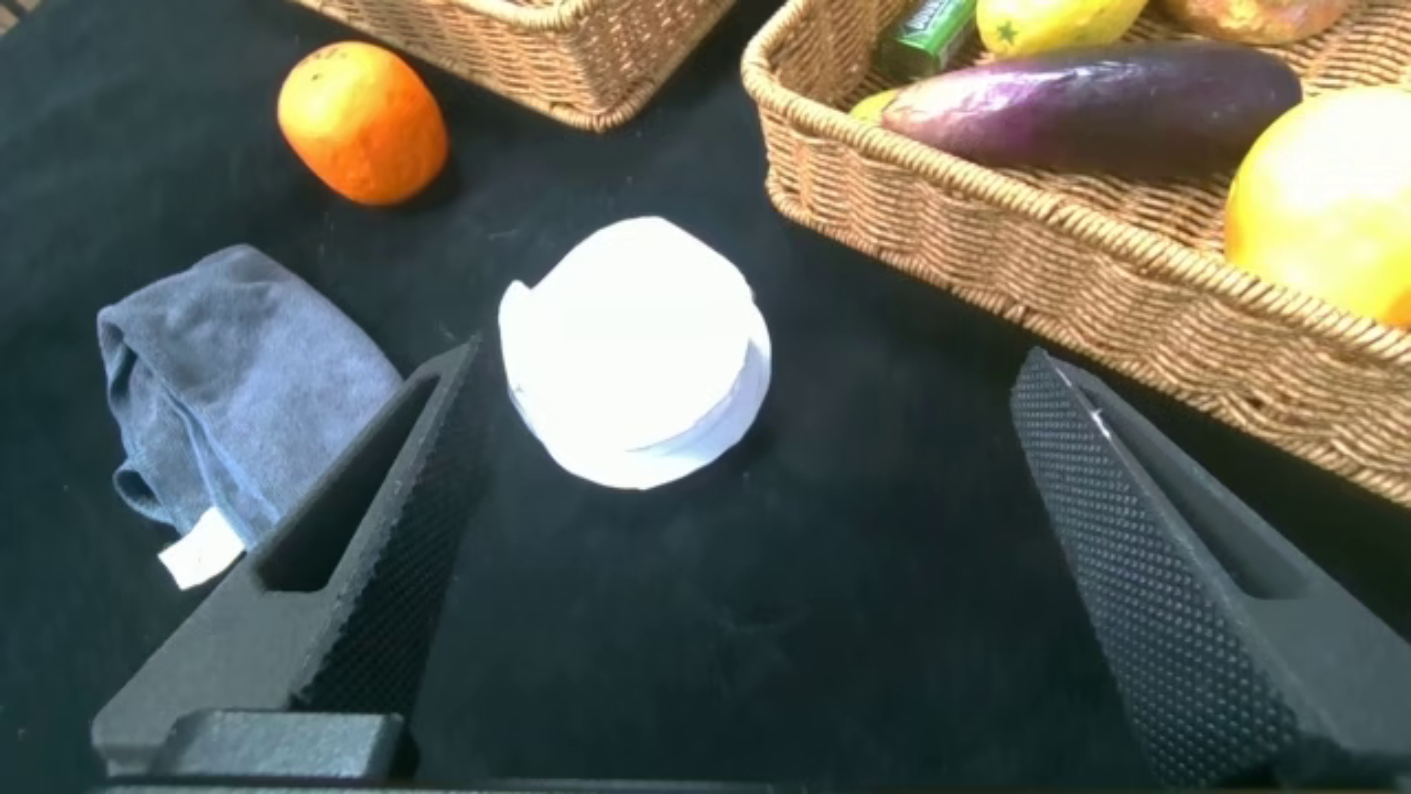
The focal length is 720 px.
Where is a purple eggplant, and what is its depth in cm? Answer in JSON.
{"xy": [1158, 109], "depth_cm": 24.7}
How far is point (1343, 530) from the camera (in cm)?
22.0
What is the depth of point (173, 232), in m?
0.421
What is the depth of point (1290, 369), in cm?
20.4
